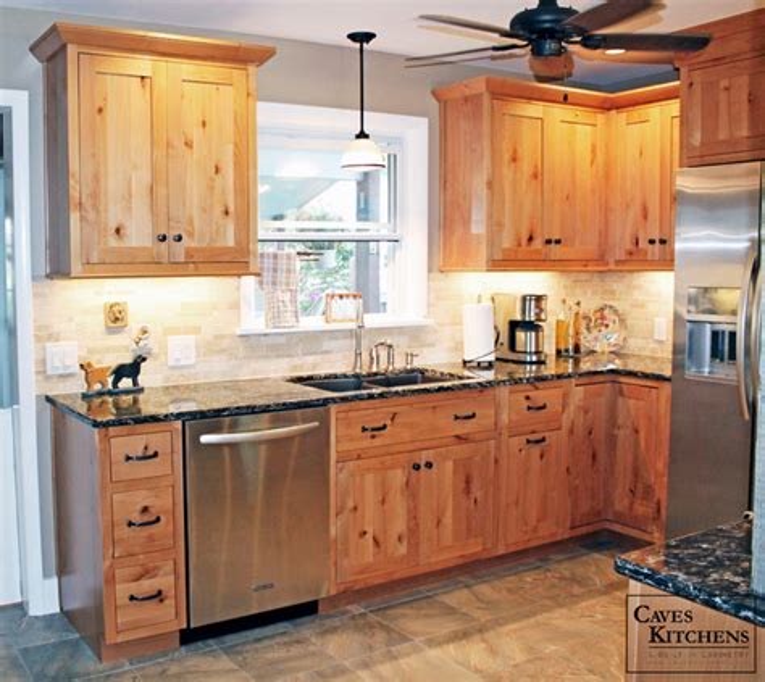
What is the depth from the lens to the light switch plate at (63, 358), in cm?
384.6
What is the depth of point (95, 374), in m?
3.79
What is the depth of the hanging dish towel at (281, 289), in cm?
435.9
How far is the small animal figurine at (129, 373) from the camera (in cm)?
381.7
